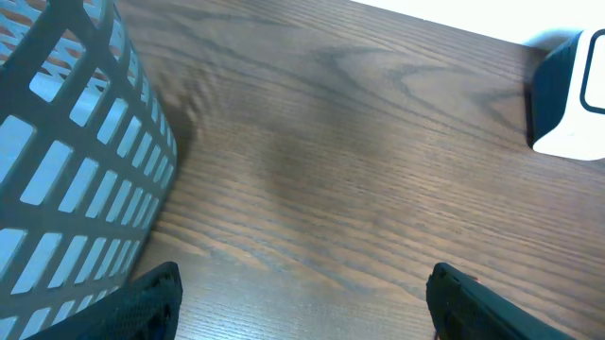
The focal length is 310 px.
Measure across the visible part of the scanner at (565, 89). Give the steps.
True size ≈ 12.9 cm
Edges: (565, 42), (565, 157)
Apparent size = 157 − 42 = 115 px
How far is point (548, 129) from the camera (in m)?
0.335
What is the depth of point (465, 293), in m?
0.075
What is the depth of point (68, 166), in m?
0.134
